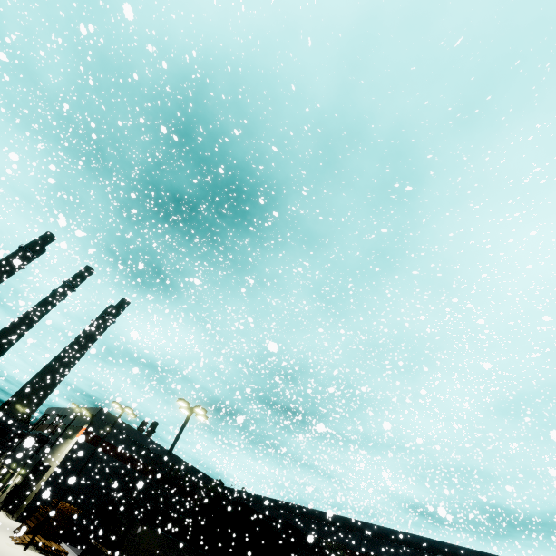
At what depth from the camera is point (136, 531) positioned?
25.6m

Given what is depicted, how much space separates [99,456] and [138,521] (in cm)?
966

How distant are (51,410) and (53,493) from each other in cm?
2116

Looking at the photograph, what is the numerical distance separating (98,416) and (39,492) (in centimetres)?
765

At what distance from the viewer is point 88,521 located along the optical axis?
98.8 ft

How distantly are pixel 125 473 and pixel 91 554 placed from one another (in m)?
12.6

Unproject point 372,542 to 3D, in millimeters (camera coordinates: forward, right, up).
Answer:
(27643, 9079, -25755)

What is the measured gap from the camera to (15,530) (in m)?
22.3

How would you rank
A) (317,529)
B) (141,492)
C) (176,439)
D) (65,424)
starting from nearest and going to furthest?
(176,439)
(317,529)
(141,492)
(65,424)

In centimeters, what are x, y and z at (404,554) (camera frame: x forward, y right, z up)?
(2568, 1137, -2499)

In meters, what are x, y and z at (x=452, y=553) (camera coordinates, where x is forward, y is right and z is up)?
(23.87, 14.50, -23.15)

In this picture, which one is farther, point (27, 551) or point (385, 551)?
point (385, 551)

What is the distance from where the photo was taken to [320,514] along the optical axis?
105 feet

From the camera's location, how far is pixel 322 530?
1218 inches

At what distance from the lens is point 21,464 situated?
35.6 meters

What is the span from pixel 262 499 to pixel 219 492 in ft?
26.0

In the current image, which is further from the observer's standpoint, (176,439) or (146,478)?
(146,478)

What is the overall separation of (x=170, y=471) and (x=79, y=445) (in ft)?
39.6

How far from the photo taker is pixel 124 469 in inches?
1334

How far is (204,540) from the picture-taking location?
26.3 metres

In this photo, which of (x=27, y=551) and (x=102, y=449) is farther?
(x=102, y=449)

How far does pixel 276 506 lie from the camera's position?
1401 inches

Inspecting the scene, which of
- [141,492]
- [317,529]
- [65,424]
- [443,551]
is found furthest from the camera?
[65,424]
